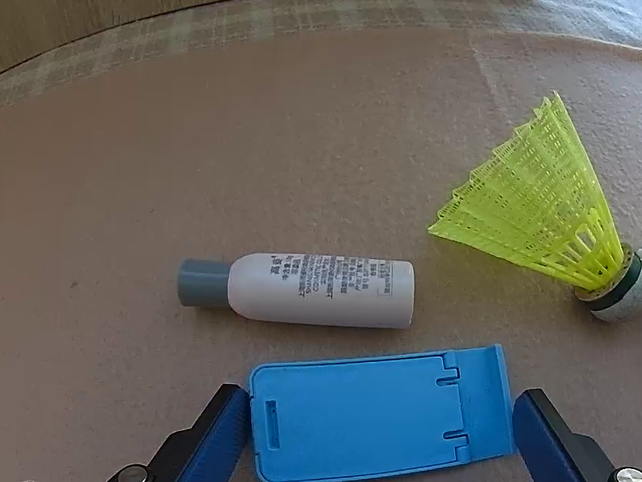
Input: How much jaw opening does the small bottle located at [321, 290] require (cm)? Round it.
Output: 2 centimetres.
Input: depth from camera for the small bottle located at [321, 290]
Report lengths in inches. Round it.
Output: 5 inches.
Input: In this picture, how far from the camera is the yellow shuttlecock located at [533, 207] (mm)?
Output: 110 millimetres.
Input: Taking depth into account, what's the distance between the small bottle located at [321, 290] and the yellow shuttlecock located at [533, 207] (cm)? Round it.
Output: 6 centimetres.
